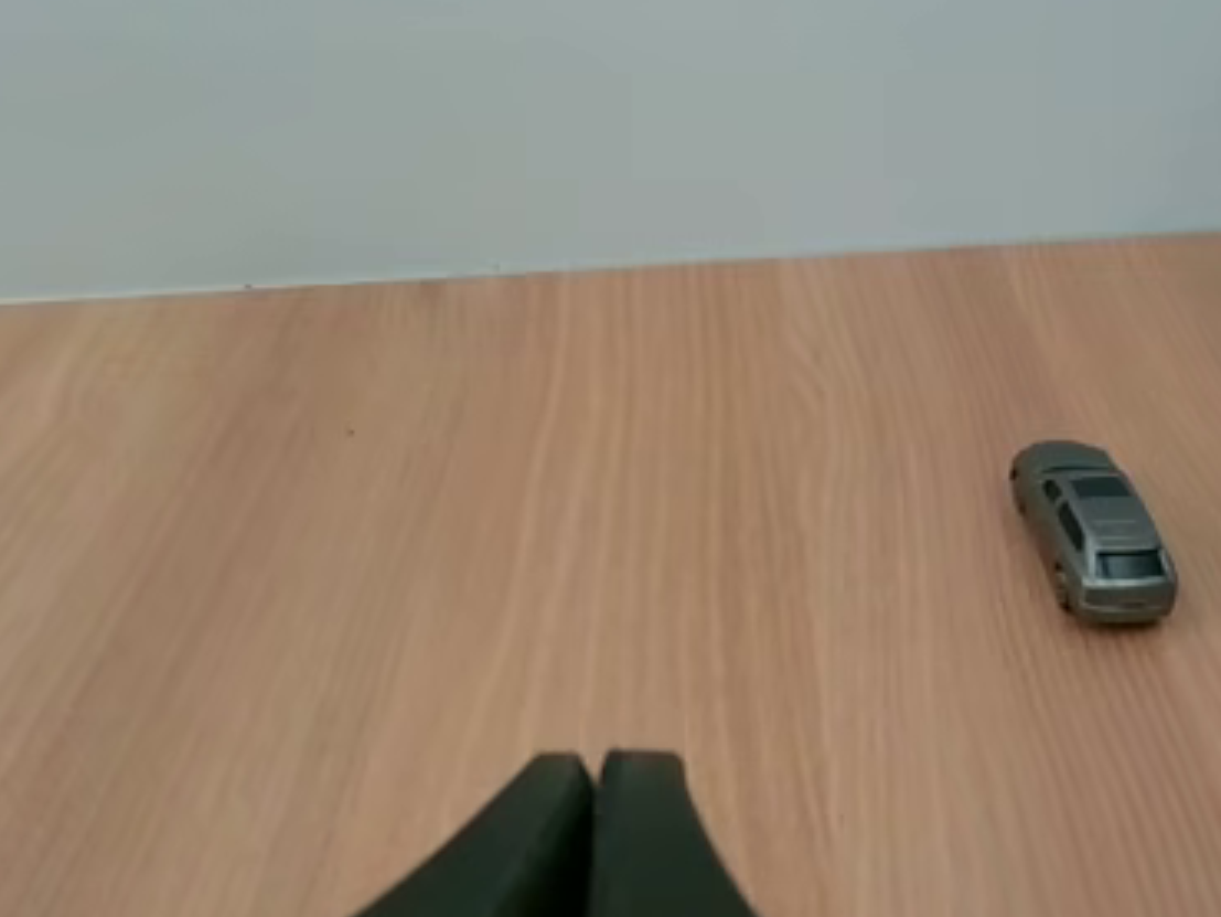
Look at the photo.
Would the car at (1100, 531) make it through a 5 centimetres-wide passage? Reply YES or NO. YES.
